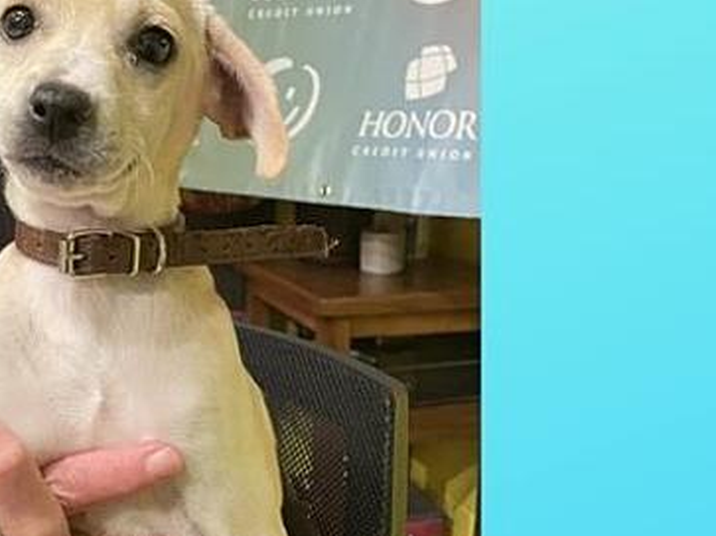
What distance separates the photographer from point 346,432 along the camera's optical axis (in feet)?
3.25

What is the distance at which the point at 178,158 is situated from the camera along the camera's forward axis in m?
0.78

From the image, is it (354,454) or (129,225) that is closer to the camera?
(129,225)

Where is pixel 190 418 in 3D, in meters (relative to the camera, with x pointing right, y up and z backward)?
(-0.09, -0.08, -0.82)

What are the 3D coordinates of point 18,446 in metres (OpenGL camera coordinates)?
(-0.17, -0.09, -0.79)

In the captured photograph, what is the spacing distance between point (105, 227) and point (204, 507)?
0.16 metres

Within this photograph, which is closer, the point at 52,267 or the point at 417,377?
the point at 52,267

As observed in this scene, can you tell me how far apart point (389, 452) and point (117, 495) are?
24 centimetres

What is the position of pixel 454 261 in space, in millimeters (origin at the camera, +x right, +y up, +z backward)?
(56, 4, -945)

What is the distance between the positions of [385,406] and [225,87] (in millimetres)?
268

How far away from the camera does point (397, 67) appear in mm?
933

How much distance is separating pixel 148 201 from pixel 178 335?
0.25 feet

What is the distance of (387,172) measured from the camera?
924 mm

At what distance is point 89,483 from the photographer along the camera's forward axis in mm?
805

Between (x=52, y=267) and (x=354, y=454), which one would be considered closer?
(x=52, y=267)

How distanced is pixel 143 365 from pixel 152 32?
0.56 ft

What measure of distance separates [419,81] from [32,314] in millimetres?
273

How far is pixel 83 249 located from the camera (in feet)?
2.59

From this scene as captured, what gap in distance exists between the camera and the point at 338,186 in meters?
0.89

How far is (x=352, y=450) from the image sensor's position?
3.26ft

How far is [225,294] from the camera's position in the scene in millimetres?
835
